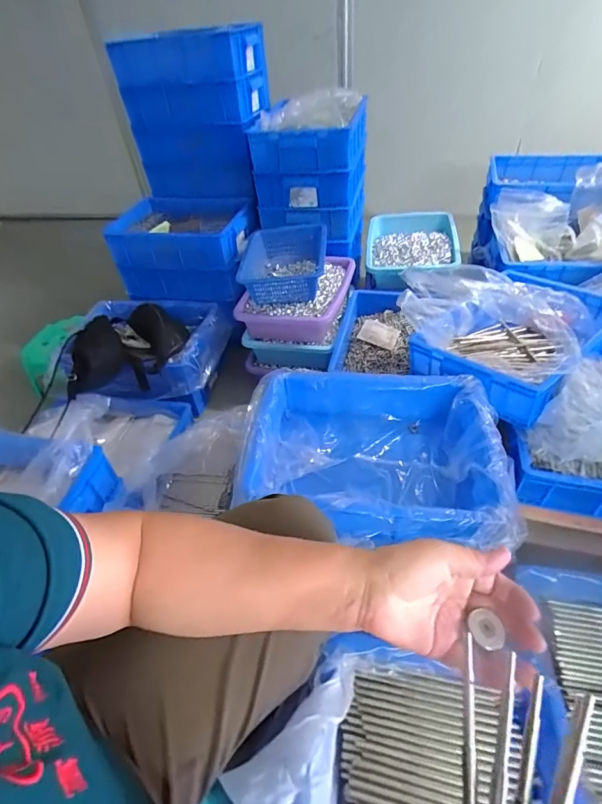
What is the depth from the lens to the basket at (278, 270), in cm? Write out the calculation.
Edge pixels: (239, 264), (324, 264)
Actual size across the view ≈ 24.7 cm
Size in the image = 324 - 239 = 85 px
Focal length ≈ 400 px
Distance from the camera = focal length * actual size / size in the image = 400 * 24.7 / 85 = 116.2 cm
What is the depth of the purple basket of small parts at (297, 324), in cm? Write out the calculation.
Edge pixels: (234, 318), (355, 268)
Actual size across the view ≈ 39.4 cm
Size in the image = sqrt((355 - 234)^2 + (318 - 268)^2) = 131 px
Distance from the camera = focal length * actual size / size in the image = 400 * 39.4 / 131 = 120.3 cm
